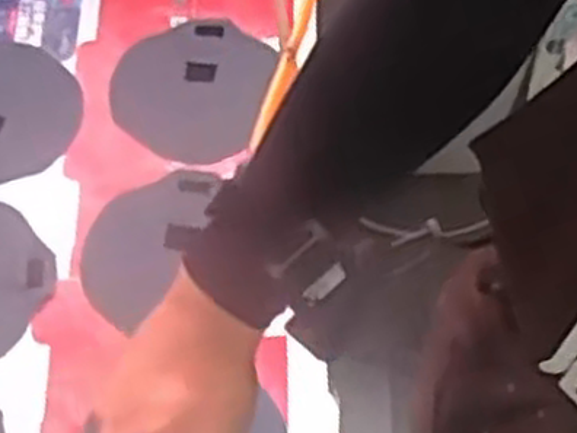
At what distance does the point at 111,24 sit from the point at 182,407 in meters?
0.536

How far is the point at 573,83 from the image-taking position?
35.0 cm

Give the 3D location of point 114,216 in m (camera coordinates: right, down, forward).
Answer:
(-0.140, 0.000, 0.849)

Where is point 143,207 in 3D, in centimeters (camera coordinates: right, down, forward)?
(-11.8, -0.7, 85.7)

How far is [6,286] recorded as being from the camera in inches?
32.27

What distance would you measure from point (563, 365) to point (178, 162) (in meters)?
0.548

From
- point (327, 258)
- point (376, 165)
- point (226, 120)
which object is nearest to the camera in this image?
point (327, 258)

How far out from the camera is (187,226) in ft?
2.787

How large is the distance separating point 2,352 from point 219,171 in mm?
227

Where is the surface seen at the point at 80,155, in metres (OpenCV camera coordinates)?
(-0.177, -0.052, 0.897)

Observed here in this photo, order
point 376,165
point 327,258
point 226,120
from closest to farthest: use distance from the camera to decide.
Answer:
point 327,258 < point 376,165 < point 226,120

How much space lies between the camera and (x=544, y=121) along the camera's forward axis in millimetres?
361

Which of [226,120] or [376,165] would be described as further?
[226,120]

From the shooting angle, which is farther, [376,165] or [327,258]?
[376,165]

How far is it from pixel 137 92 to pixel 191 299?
437mm

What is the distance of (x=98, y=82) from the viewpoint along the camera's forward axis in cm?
93.3

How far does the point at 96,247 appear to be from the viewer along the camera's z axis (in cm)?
84.4

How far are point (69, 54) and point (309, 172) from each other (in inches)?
18.06

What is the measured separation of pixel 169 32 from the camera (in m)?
0.959

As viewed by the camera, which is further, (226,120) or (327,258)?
(226,120)

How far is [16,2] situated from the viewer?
0.987 metres

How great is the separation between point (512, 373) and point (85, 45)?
59.9 cm

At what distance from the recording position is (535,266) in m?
0.377
